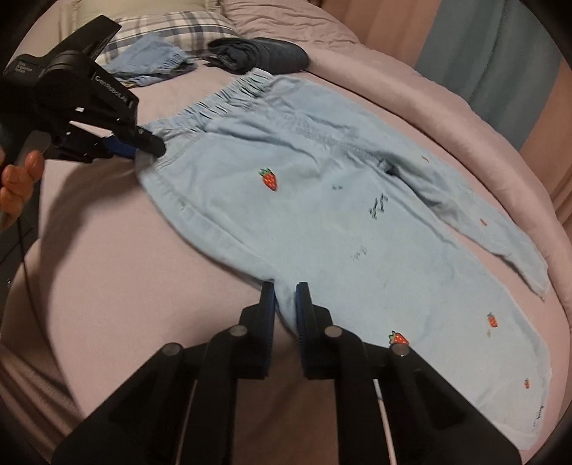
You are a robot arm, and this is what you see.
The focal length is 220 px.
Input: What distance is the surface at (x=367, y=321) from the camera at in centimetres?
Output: Approximately 13.2 cm
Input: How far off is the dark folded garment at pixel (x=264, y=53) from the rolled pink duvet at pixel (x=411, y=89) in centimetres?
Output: Approximately 33.4 cm
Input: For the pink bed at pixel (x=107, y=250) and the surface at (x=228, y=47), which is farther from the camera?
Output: The surface at (x=228, y=47)
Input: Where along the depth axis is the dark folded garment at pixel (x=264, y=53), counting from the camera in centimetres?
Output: Approximately 33.5 cm
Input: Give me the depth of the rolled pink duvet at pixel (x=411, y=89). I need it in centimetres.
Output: Approximately 36.5 cm
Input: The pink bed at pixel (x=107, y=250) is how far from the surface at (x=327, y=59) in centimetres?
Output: Approximately 61.1 cm
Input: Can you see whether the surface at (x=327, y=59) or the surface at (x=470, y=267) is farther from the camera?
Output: The surface at (x=327, y=59)
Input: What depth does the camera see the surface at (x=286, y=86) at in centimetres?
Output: Approximately 25.3 cm
